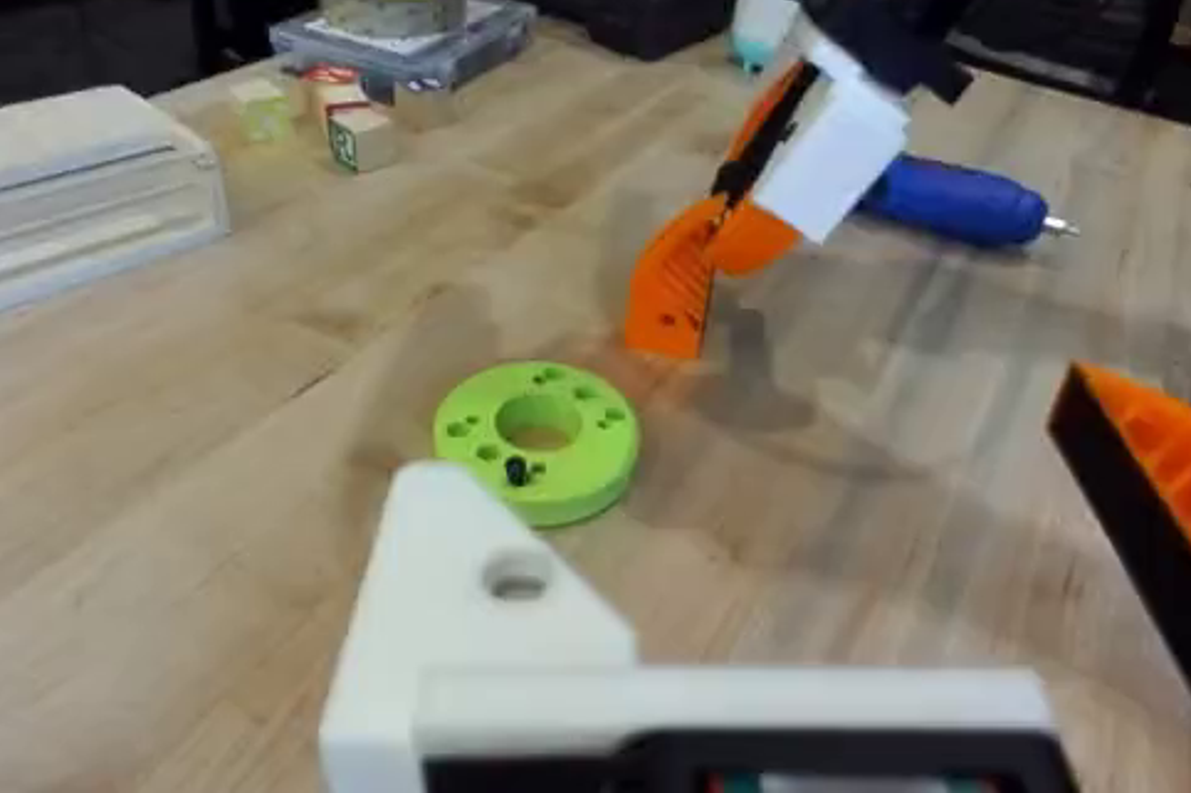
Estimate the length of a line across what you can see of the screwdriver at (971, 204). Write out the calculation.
Actual span ≈ 4.5 cm
Endpoints: (962, 239), (982, 170)
Apparent span = √((982 - 962)² + (239 - 170)²) = 72 px
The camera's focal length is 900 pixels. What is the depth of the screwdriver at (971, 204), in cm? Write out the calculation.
Depth = focal length × actual span / apparent span = 900 × 4.5 / 72 = 56.2 cm
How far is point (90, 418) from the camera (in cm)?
38.7
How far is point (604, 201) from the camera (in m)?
0.591
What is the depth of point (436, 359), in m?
0.444
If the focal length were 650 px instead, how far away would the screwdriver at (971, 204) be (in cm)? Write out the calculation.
Depth = focal length × actual span / apparent span = 650 × 4.5 / 72 = 40.6 cm
